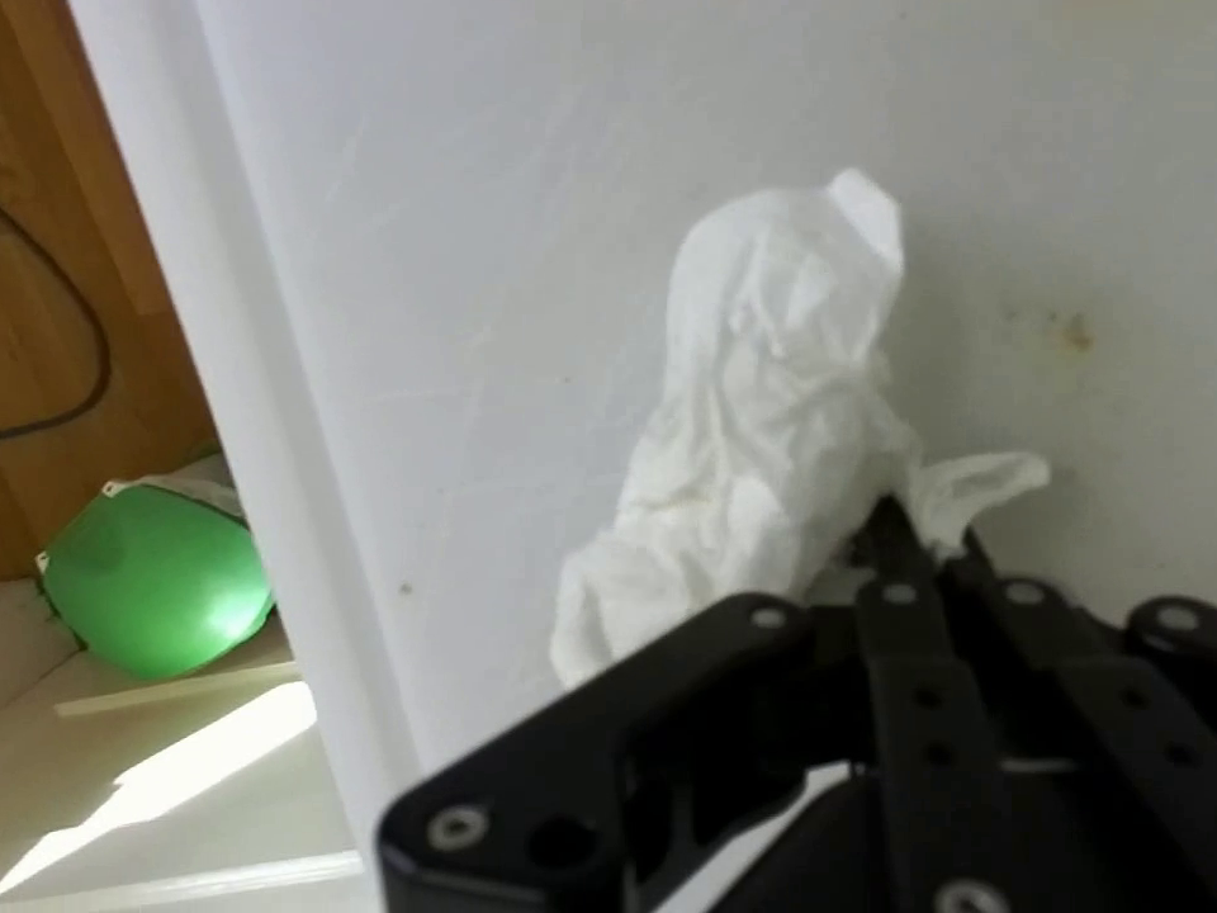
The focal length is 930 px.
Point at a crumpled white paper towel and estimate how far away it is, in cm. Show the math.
Location: (765, 417)
Edges: (685, 238), (809, 588)
Apparent size = sqrt((809 - 685)^2 + (588 - 238)^2) = 371 px
Physical size: about 6.1 cm
Distance from the camera = focal length * physical size / apparent size = 930 * 6.1 / 371 = 15.3 cm
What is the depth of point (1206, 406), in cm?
16.5
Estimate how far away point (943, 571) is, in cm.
14.0
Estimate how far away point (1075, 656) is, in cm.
10.9
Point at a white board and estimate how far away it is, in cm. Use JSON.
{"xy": [422, 316], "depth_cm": 16.7}
